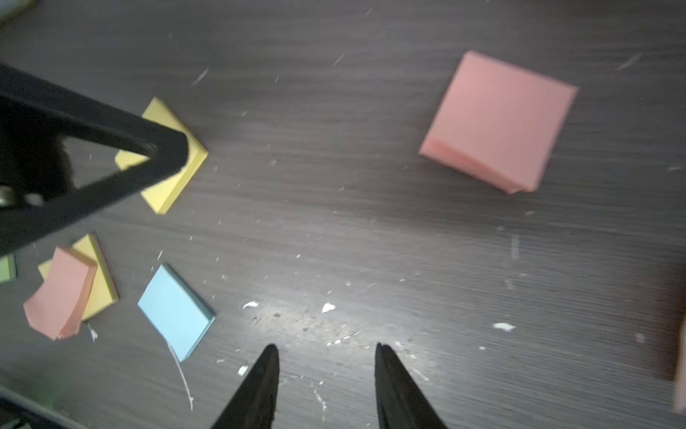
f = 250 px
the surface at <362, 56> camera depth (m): 0.215
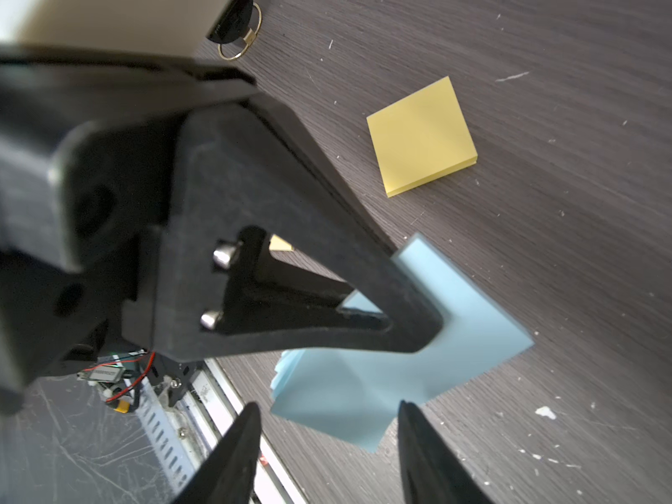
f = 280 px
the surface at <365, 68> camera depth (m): 0.290
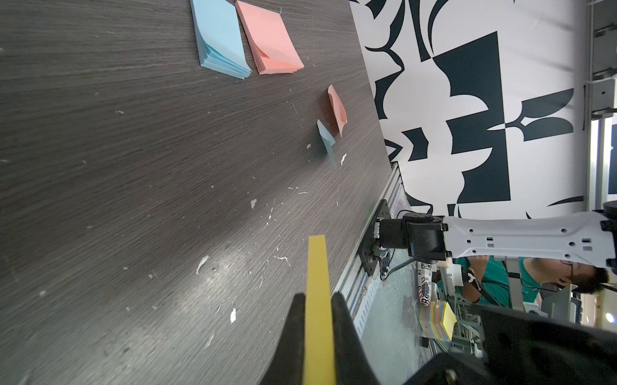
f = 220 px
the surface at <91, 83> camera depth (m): 0.142
